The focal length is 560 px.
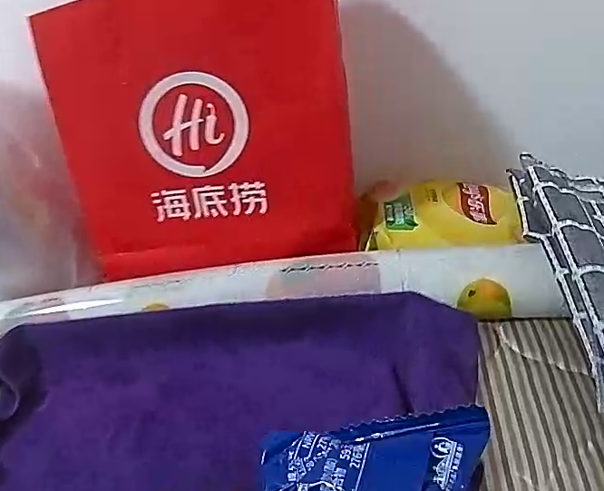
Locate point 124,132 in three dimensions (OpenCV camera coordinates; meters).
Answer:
(-0.136, -0.092, 0.415)

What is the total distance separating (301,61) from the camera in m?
0.373

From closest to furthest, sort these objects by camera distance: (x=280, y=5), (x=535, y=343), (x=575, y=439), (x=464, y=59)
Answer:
(x=575, y=439)
(x=280, y=5)
(x=535, y=343)
(x=464, y=59)

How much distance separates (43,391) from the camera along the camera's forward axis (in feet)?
1.287

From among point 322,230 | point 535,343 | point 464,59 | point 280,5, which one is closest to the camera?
point 280,5

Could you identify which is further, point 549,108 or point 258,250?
point 549,108

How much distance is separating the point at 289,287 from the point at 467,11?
29.7 centimetres

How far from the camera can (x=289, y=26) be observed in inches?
14.19

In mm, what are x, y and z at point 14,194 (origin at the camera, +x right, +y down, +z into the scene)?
(-251, -57, 448)

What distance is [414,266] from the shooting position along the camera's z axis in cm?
40.5

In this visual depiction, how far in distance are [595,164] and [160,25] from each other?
423 millimetres

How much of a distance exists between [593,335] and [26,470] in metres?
0.391

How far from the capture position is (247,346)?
1.311 ft

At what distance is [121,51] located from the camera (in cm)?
38.1

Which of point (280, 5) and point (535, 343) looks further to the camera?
point (535, 343)

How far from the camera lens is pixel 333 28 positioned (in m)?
0.355

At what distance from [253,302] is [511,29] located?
33.6 cm

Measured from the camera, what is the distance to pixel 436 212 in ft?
1.543

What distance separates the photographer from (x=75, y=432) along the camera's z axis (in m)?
0.352

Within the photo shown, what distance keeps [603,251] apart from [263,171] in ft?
0.821

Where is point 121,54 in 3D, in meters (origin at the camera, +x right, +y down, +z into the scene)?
(-0.132, -0.146, 0.382)

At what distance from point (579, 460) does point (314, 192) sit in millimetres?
264
